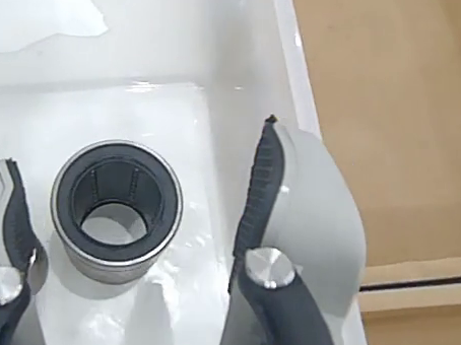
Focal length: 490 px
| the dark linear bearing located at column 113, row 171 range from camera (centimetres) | 20.7 |
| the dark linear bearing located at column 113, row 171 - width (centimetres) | 5.2 |
